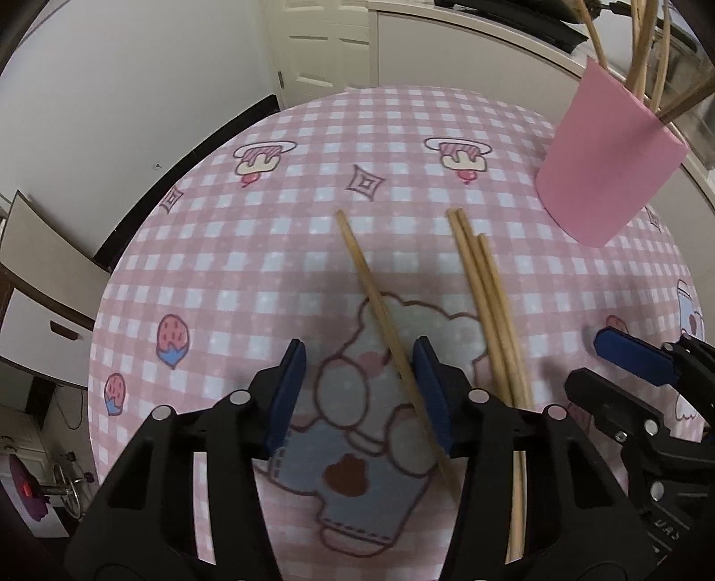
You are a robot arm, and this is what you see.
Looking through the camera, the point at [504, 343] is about 12.2 centimetres away.
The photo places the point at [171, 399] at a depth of 11.4 centimetres.
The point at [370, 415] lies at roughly 11.3 centimetres from the camera.
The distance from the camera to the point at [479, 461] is 5.1 centimetres.
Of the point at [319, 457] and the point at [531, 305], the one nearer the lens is the point at [319, 457].
